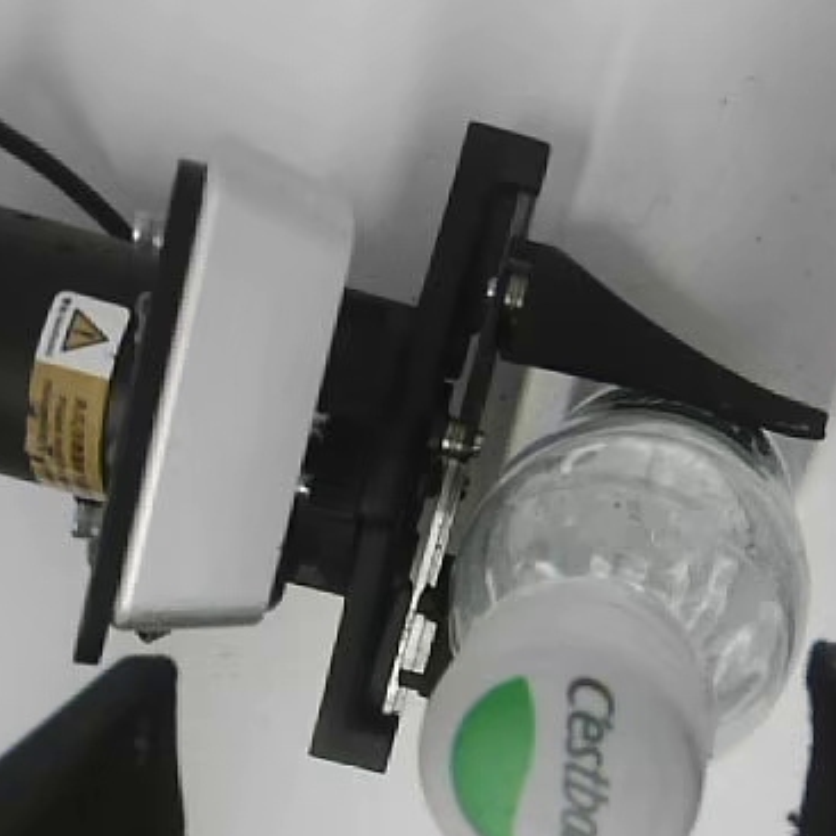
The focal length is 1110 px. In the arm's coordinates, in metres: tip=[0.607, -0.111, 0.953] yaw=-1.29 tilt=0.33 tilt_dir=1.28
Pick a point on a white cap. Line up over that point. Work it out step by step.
White cap: pixel (572, 723)
Where the gripper would land: (503, 721)
Error right in the picture ~ 0.008 m
Error up in the picture ~ 0.000 m
Picture right, in the arm's axes = (cos(yaw), sin(yaw)) = (cos(-1.29), sin(-1.29)) = (0.277, -0.961)
Picture up, in the arm's axes = (-sin(yaw), cos(yaw)) = (0.961, 0.277)
Move = error right * picture right + error up * picture up = 0.008 * (0.277, -0.961) + 0.000 * (0.961, 0.277) = (0.002, -0.008) m
New position = tip + move = (0.607, -0.111) + (0.002, -0.008) = (0.609, -0.119) m
Length of the move = sqrt(0.002**2 + (-0.008)**2) = 0.008 m
Lined up before moving (within 0.02 m)? 0.008 < 0.02, so yes
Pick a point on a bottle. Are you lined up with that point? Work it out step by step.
Bottle: pixel (652, 659)
Where the gripper would land: (503, 721)
Error right in the picture ~ 0.016 m
Error up in the picture ~ 0.007 m
Picture right, in the arm's axes = (cos(yaw), sin(yaw)) = (cos(-1.29), sin(-1.29)) = (0.277, -0.961)
Picture up, in the arm's axes = (-sin(yaw), cos(yaw)) = (0.961, 0.277)
Move = error right * picture right + error up * picture up = 0.016 * (0.277, -0.961) + 0.007 * (0.961, 0.277) = (0.011, -0.013) m
New position = tip + move = (0.607, -0.111) + (0.011, -0.013) = (0.618, -0.124) m
Length of the move = sqrt(0.011**2 + (-0.013)**2) = 0.017 m
Lined up (within 0.02 m)? 0.017 < 0.02, so yes
